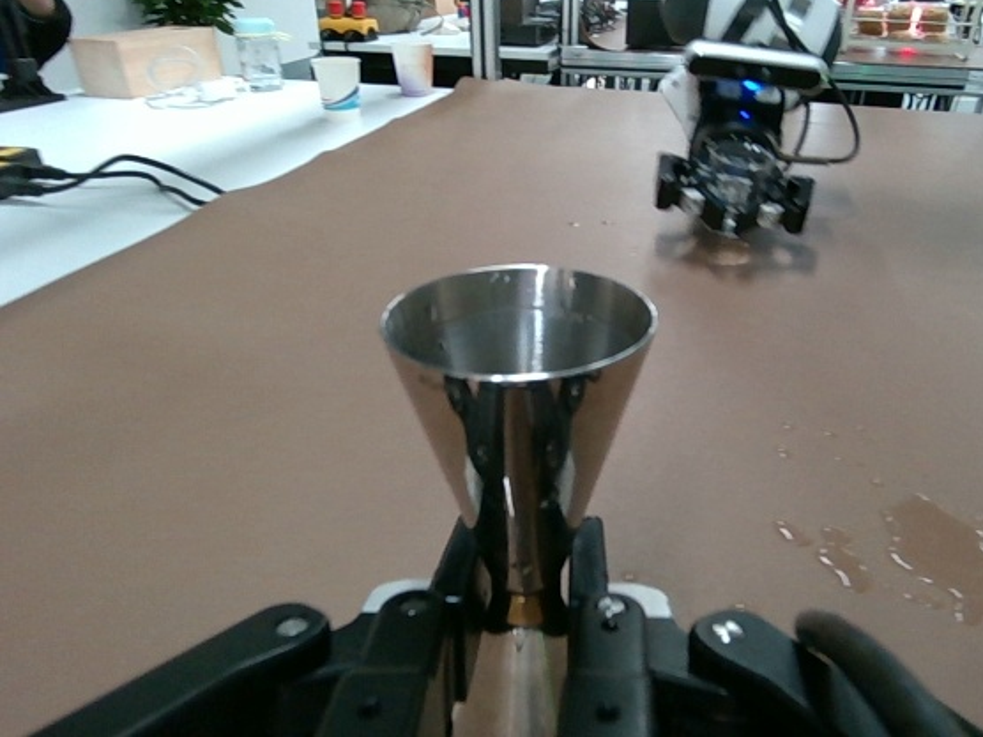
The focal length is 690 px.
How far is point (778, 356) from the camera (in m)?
0.419
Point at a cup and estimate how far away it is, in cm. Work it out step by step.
Location: (336, 73)
Endpoints: (335, 57), (335, 112)
Size in pixels = 112 - 57 = 55 px
True size: about 7.7 cm
Distance from the camera = focal length * true size / size in pixels = 690 * 7.7 / 55 = 96.6 cm
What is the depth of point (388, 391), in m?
0.378
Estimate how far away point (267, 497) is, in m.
0.303
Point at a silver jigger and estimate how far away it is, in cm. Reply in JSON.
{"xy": [517, 357], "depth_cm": 13.4}
